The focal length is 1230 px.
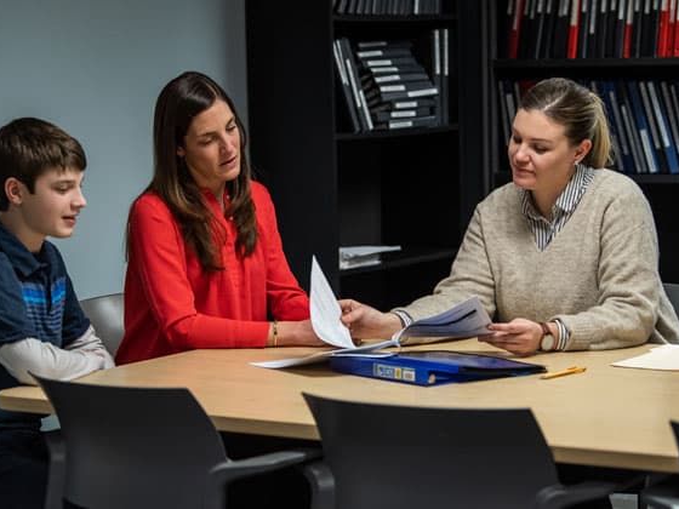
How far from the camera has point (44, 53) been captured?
11.6 feet

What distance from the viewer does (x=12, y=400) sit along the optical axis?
7.65 ft

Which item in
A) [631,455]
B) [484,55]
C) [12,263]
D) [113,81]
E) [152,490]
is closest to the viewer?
[631,455]

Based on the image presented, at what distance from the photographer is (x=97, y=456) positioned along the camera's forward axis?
84.7 inches

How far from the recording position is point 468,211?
4586 mm

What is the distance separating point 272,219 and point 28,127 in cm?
69

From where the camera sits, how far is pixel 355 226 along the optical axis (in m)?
4.70

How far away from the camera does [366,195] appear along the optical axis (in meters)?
4.74

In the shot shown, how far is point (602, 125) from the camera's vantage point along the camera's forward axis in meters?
2.92

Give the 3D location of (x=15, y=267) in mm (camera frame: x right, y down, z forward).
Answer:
(-672, 26, 2543)

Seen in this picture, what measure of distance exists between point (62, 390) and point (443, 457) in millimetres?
674

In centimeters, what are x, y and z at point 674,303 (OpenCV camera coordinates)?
(84, 12, 309)

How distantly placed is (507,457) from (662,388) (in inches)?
22.2

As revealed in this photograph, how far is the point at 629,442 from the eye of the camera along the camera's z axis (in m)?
1.84

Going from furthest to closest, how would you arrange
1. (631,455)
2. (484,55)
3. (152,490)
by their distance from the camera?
(484,55) > (152,490) > (631,455)

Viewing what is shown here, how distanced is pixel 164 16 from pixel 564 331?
1.96m

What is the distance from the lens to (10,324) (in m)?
2.41

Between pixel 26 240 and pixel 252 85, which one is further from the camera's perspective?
pixel 252 85

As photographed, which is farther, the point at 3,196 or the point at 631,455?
the point at 3,196

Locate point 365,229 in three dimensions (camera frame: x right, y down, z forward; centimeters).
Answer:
(10, -10, 475)

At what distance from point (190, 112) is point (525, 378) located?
1024 mm

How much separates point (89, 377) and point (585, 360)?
102cm

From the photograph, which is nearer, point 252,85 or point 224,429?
point 224,429
